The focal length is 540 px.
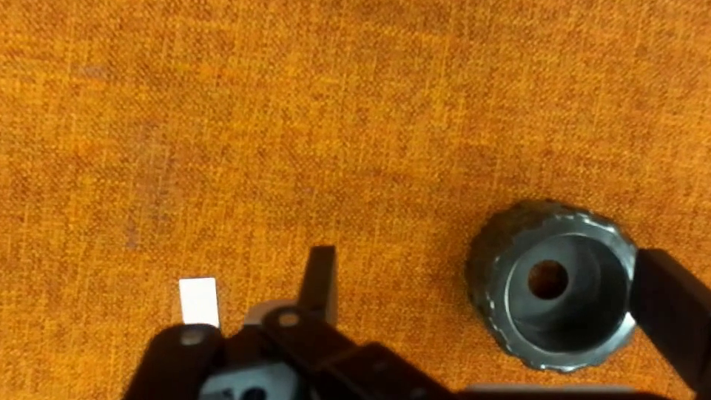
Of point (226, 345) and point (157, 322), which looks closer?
point (226, 345)

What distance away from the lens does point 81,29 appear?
0.205m

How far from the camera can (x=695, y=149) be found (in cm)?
21.1

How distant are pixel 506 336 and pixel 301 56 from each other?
128mm

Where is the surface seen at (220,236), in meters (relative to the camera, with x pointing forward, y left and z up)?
(0.215, 0.053, -0.014)

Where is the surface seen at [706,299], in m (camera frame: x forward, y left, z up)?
(0.123, -0.083, -0.023)

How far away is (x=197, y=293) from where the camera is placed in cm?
21.6

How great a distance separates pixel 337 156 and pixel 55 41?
11.1 centimetres

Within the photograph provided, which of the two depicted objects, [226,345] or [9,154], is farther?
[9,154]

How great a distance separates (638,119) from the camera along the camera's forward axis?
21.0cm

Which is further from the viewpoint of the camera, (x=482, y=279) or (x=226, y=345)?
(x=482, y=279)

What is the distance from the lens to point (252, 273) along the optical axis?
0.711ft

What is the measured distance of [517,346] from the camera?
0.192m

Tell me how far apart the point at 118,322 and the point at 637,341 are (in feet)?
0.686

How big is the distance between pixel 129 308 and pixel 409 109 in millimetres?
134

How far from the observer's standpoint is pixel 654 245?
215 mm

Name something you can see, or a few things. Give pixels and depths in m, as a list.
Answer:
- ridged black disc (581, 303): 0.205 m

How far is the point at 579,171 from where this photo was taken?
21.3cm
